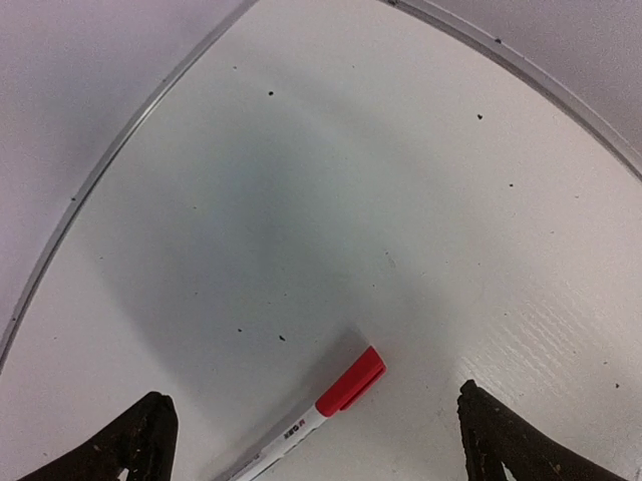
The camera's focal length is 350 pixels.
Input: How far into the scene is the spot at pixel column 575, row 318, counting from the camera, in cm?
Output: approximately 14.2 centimeters
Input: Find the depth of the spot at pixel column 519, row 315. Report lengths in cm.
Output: approximately 15.0 centimeters
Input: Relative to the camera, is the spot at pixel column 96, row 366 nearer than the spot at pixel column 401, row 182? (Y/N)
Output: N
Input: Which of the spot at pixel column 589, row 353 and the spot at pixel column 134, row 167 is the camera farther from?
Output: the spot at pixel column 134, row 167
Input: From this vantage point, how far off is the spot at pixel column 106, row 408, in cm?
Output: approximately 19.6 centimeters
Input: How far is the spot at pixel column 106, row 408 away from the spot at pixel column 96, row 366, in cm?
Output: approximately 3.1 centimeters
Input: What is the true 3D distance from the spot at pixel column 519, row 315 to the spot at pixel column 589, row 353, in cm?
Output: approximately 5.0 centimeters
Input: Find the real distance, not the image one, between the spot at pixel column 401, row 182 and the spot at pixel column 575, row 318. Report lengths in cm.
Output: approximately 11.9 centimeters
